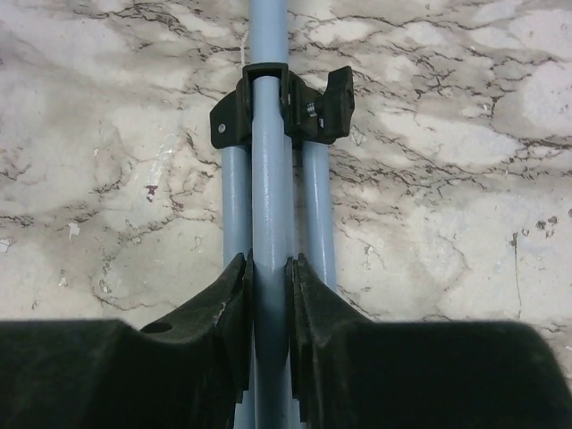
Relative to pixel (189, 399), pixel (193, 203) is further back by 11.9 cm.
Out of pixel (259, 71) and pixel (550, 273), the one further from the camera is pixel (550, 273).
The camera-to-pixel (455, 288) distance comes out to 17.9 cm.
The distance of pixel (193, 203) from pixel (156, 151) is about 3.6 cm.
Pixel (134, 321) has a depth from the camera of 18.0 cm.
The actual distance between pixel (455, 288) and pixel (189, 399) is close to 15.3 cm.
